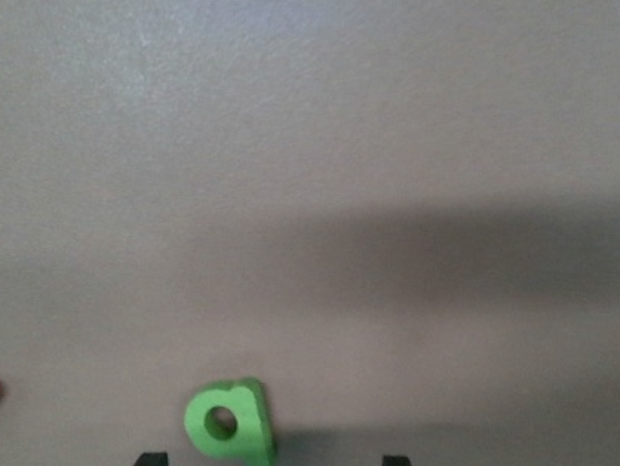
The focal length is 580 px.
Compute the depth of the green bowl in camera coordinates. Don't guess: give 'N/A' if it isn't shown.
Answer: N/A
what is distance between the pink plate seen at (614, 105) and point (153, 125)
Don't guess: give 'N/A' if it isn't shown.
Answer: N/A
